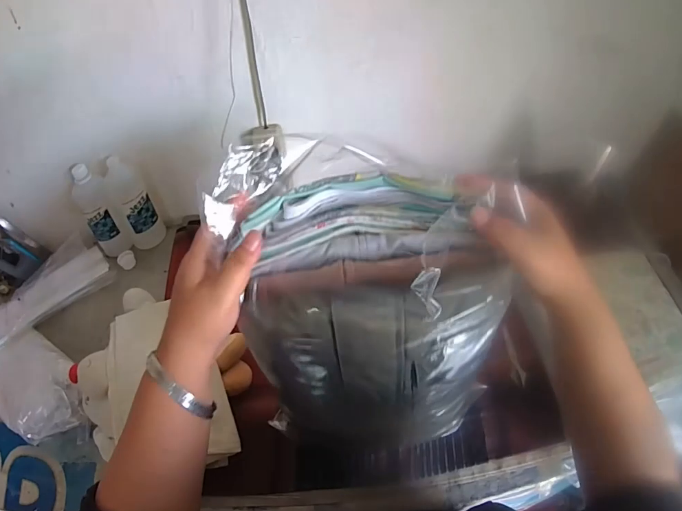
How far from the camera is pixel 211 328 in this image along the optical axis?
303mm

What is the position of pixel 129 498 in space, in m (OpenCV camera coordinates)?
(-0.165, 0.187, 0.259)

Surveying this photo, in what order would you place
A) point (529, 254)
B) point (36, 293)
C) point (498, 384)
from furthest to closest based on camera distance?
1. point (36, 293)
2. point (498, 384)
3. point (529, 254)

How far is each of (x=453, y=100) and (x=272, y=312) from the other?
63.1cm

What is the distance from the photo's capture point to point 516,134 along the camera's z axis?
2.695ft

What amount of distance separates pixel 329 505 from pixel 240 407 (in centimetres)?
20.6

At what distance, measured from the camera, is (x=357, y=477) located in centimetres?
52.8

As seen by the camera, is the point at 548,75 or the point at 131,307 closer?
the point at 131,307

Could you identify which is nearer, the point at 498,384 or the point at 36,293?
the point at 498,384

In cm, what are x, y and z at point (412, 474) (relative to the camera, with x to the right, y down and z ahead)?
(10.1, 30.0, 52.2)

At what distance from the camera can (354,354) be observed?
1.077 ft

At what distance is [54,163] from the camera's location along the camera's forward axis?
72.8 cm

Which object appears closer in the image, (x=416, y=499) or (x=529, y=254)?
(x=529, y=254)

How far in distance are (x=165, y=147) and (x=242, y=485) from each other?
0.625m

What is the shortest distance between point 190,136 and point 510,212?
64.7cm

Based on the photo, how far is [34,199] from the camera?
30.29 inches

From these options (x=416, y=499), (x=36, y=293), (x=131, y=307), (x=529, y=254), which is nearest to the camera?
(x=529, y=254)

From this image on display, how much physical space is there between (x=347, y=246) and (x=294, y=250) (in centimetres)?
4.5

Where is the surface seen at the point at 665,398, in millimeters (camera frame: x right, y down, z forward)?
(447, 185, 427)

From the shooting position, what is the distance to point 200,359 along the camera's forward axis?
30.3 centimetres

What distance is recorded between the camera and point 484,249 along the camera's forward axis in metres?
0.339

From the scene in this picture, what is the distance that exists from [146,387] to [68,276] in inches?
26.54

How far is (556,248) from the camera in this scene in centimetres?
30.7
